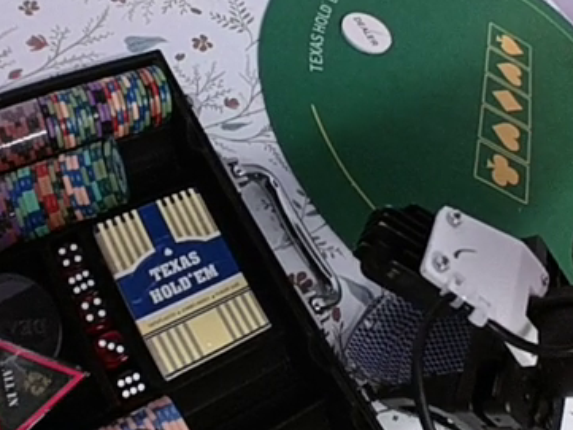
(1) is the spot at (230,107) nearer to camera compared to the boxed deck at pixel (181,283)
Answer yes or no.
Solution: no
(2) I need to know which is nearer the camera, the spot at (246,135) or the white button at pixel (367,35).
Solution: the spot at (246,135)
(3) What depth does the camera see the spot at (110,281) at? Report lengths in centimetres.
Solution: 28 cm
(4) Find the distance between the spot at (316,391) and the camera. Report lengths in centimetres.
Solution: 29 cm
(5) Estimate the camera's range to the spot at (340,383). Report lengths in centimetres.
Solution: 27 cm
